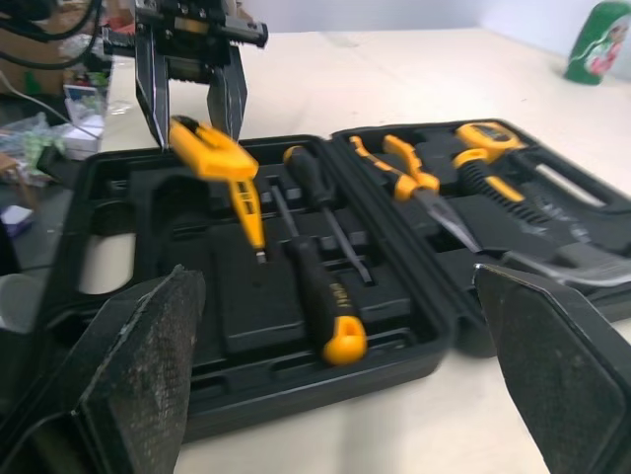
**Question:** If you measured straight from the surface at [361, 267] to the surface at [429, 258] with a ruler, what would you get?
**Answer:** 1.5 in

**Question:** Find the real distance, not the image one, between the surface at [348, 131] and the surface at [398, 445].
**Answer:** 10.1 in

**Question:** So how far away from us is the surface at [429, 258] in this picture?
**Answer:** 8.7 in

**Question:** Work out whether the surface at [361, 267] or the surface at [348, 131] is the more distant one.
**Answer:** The surface at [348, 131]

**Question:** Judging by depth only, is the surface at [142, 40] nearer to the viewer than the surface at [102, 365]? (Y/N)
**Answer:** N

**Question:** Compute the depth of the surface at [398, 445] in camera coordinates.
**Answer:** 6.2 in

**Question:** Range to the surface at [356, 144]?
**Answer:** 12.9 in

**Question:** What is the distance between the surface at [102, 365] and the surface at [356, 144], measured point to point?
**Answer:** 11.6 in

